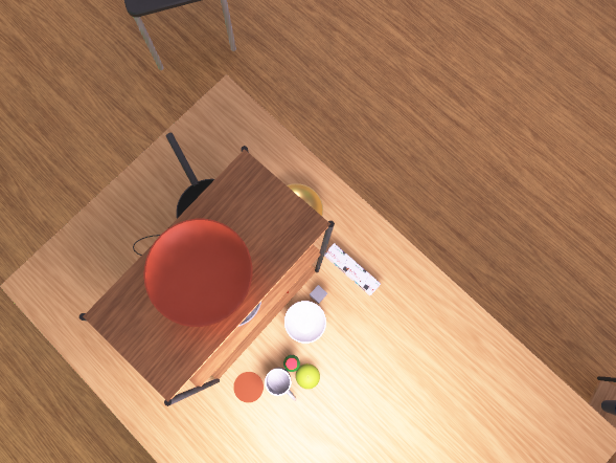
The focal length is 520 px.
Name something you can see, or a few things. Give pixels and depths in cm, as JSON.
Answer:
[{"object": "coaster", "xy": [248, 387], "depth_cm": 150.0}, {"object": "mug", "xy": [279, 382], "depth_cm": 150.6}, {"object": "bowl", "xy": [198, 272], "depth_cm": 95.5}, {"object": "box", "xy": [351, 269], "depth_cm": 155.2}]

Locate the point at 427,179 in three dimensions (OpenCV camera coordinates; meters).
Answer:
(0.565, -0.245, 2.511)

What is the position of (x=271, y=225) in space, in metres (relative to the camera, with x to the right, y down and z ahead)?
(-0.070, -0.011, 0.983)

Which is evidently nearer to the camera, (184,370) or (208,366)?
(184,370)

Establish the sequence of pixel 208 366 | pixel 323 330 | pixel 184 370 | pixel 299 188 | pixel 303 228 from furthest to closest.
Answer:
pixel 299 188 → pixel 323 330 → pixel 208 366 → pixel 303 228 → pixel 184 370

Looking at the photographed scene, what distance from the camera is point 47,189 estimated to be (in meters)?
2.453

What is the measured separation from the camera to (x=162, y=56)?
2.621 m

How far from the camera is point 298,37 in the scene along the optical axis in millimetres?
2661

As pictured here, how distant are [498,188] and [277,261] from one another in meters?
1.832

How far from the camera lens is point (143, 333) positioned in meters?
0.932

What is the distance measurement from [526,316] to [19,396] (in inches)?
90.93

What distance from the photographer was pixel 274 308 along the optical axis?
1.547 meters

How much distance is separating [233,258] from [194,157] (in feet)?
2.596

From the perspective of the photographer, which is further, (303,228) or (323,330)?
(323,330)

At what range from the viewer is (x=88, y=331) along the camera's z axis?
60.06 inches

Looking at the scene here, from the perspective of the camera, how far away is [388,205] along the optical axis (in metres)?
2.478

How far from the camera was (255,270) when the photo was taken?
96.3 centimetres

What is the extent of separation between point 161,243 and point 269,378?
28.47 inches
